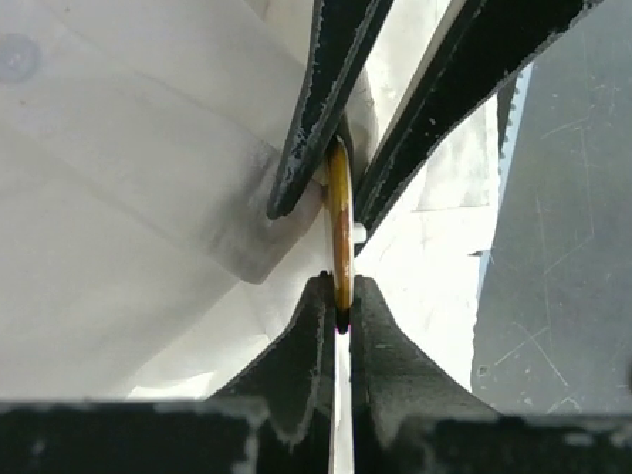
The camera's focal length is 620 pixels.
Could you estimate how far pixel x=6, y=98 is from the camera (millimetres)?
Somewhere near 192 mm.
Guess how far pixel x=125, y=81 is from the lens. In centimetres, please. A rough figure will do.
Maybe 20 cm.
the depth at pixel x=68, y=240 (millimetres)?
It's about 218 mm away.
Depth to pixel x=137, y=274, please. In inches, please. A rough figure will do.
It's about 9 in away.
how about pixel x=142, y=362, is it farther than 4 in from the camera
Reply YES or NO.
YES.
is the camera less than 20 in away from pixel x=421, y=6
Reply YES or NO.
YES.
